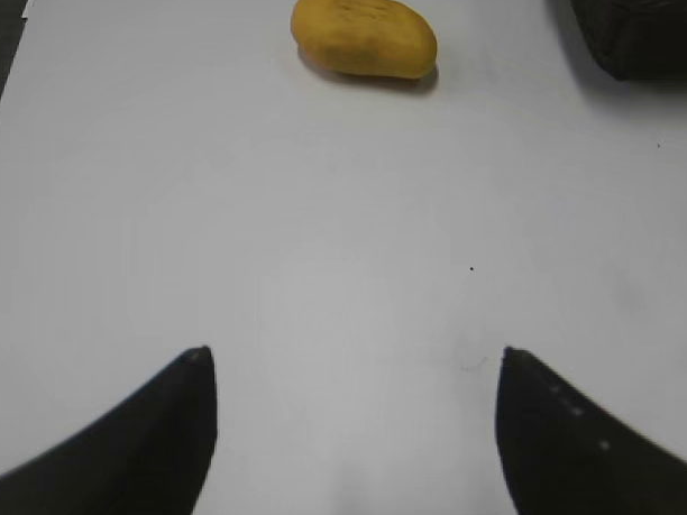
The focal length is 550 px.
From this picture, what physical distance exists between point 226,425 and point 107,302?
12.1 cm

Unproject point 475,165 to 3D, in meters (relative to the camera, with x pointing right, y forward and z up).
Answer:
(0.098, 0.410, 0.069)

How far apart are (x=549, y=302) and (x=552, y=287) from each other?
1.1 cm

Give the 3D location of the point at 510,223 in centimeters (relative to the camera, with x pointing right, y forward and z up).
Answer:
(11.8, 39.0, 2.4)

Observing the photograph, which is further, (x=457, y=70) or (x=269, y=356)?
(x=457, y=70)

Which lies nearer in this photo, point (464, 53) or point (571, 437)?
point (571, 437)

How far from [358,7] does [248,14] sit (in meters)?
0.120

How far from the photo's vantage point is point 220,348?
365 millimetres

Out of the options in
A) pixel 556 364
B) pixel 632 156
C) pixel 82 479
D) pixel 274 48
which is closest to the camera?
pixel 82 479

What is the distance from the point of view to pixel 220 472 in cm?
33.5

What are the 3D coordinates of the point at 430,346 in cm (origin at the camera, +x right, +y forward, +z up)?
(5.6, 35.8, -5.7)

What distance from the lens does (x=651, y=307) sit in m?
0.361

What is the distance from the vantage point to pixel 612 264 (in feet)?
1.228

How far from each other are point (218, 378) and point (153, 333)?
5.6 centimetres

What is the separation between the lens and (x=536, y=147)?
414 mm

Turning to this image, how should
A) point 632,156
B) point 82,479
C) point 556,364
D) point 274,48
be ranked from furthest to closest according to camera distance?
point 274,48 → point 632,156 → point 556,364 → point 82,479

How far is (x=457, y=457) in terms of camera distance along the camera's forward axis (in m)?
0.331

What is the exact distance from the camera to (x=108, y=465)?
3.00 inches

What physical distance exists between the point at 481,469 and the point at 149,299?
0.785 ft

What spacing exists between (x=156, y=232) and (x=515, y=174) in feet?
0.873

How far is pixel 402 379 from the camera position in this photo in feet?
1.150

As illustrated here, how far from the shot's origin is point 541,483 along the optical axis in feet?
0.317
